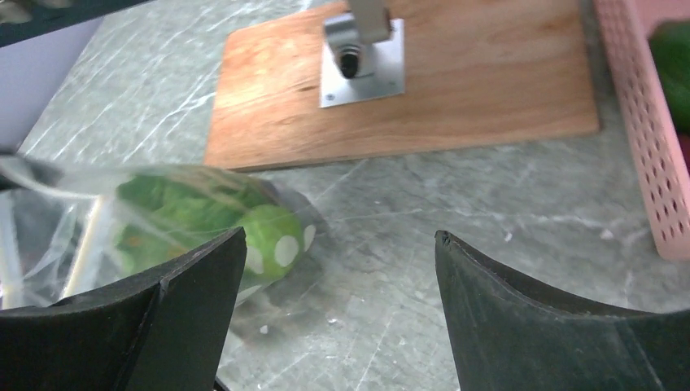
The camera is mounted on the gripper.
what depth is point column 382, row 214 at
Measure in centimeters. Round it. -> Roughly 36 cm
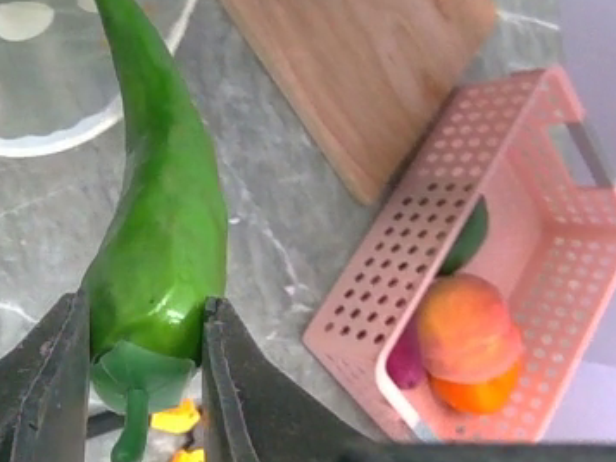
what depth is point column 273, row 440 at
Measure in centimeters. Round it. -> Roughly 8 cm
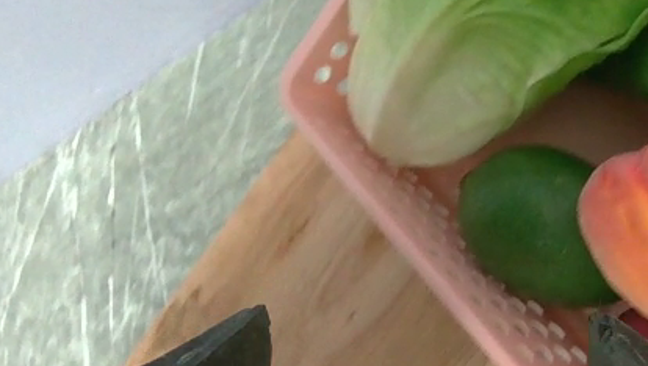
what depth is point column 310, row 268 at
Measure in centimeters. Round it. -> Roughly 41 cm
